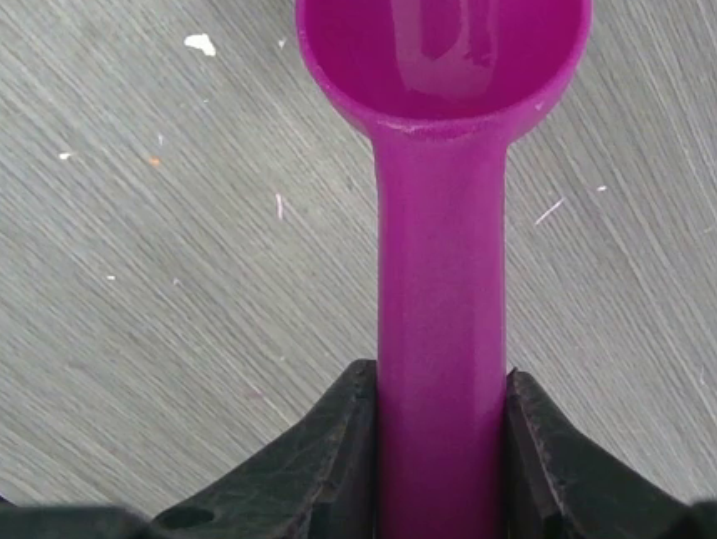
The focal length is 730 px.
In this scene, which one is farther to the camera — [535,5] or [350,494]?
[535,5]

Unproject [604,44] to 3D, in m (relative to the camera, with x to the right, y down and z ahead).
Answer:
(0.098, -0.089, 0.278)

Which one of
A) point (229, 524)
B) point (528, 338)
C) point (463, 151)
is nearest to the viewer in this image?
point (229, 524)

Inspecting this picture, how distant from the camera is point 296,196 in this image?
29.0cm

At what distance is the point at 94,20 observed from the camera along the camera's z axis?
254mm

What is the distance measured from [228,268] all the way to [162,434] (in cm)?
8.6

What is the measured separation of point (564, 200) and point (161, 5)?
17.3cm

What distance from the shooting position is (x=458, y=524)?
0.111 m

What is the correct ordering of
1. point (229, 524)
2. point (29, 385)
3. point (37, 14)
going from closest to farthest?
1. point (229, 524)
2. point (37, 14)
3. point (29, 385)

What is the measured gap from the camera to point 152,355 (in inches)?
12.29

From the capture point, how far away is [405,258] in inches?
4.57

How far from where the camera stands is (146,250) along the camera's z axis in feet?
0.957

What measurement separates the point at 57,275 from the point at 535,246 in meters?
0.193

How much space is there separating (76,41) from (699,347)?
0.309 metres

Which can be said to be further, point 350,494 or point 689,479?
point 689,479

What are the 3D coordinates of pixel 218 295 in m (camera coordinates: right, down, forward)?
(-0.056, 0.011, 0.304)

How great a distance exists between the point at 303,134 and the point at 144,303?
3.68 inches

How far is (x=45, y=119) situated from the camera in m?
0.266

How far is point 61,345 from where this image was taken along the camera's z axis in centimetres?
30.5

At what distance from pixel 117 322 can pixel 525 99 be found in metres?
0.230

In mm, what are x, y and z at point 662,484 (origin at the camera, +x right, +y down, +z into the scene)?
(176, 124, 395)

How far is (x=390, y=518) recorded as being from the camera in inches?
4.46

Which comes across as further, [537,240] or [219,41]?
[537,240]
